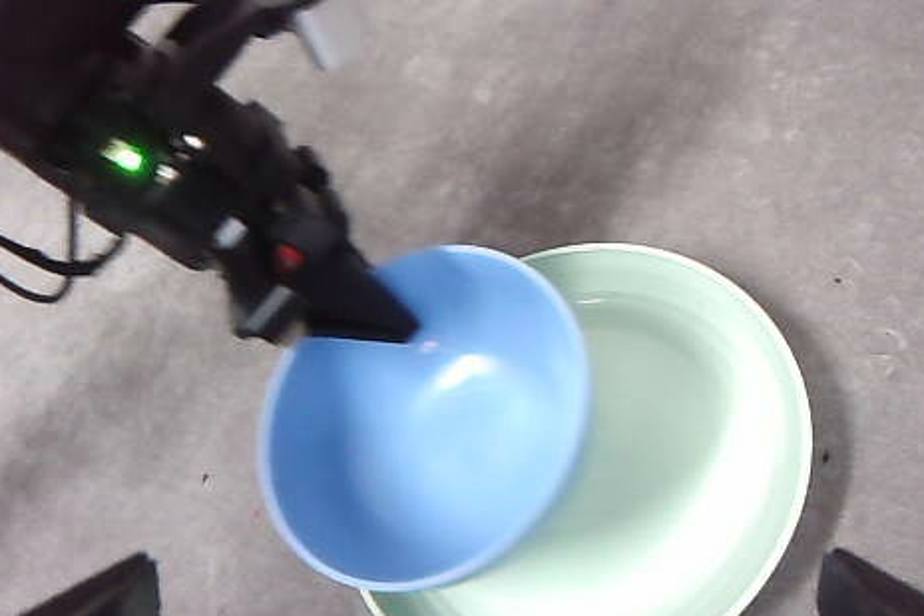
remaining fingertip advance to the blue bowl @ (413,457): 0.243 meters
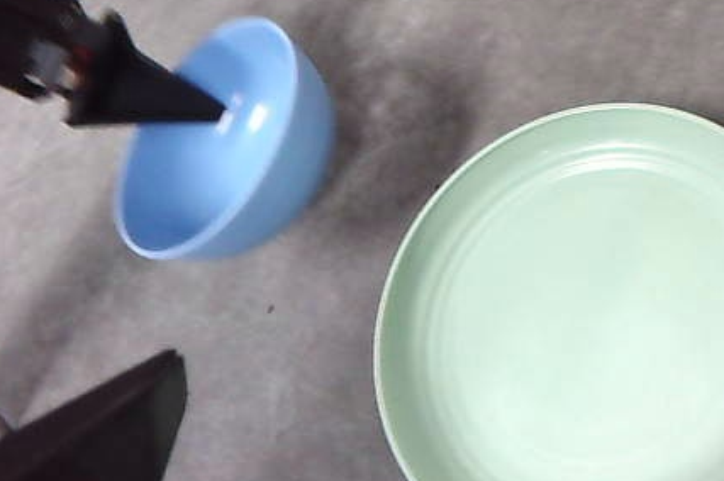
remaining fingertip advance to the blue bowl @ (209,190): 0.329 meters
